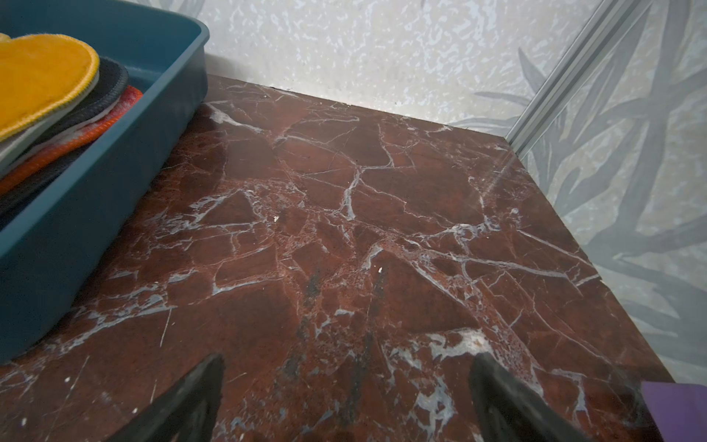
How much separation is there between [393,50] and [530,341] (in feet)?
1.246

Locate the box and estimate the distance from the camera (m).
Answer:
(96, 198), 0.143 m

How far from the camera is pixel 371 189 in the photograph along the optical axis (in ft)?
0.911

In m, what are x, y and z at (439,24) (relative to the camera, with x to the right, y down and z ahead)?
(0.134, -0.260, 0.350)

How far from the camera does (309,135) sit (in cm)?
31.6

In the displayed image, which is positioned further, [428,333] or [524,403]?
[428,333]

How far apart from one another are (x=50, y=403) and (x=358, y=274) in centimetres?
18.5

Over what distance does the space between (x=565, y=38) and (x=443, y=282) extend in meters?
0.402

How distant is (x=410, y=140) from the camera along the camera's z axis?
1.185 feet

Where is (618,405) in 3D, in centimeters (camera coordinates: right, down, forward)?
(20.2, 12.6, 18.3)

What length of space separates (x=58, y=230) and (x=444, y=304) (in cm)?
24.4

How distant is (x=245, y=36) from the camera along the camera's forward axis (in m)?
0.359

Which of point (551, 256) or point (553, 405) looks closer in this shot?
point (553, 405)

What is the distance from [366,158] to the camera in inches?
12.26

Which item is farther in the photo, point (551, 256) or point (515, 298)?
point (551, 256)

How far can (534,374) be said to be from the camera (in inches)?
7.22

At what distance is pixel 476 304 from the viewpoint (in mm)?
211

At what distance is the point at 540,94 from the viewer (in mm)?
400
